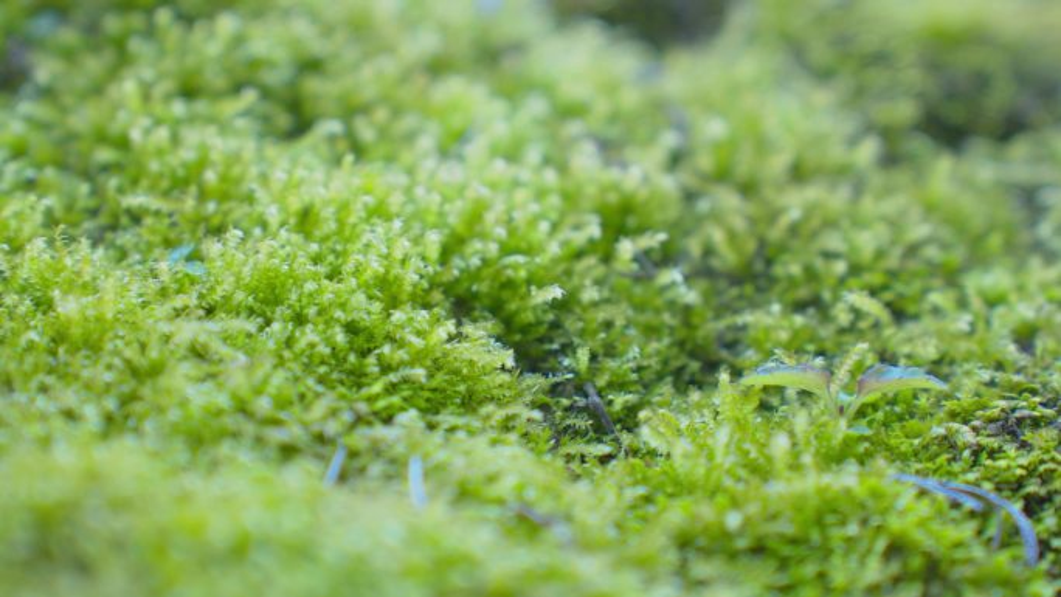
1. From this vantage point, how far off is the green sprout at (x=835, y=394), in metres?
about 0.144 m
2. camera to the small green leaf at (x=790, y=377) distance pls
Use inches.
about 5.6 in
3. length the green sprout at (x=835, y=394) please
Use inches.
about 1.0 in
